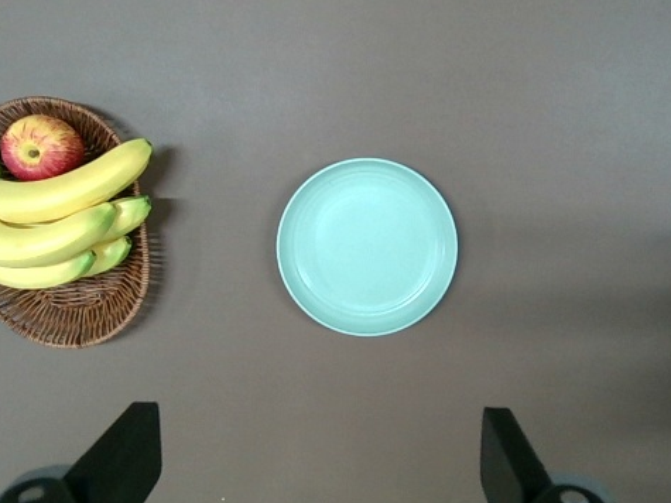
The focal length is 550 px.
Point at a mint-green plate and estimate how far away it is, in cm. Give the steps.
Pixel: (366, 239)
Opposite edges: (277, 247), (456, 247)
Size in pixels = 456 - 277 = 179 px
Real size ~ 19.9 cm
Distance from the camera = focal length * real size / size in pixels = 550 * 19.9 / 179 = 61.1 cm
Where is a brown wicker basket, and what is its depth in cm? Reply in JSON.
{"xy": [79, 314], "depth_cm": 63.8}
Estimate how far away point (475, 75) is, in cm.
59.8
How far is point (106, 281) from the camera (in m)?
0.633
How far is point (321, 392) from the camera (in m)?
0.655
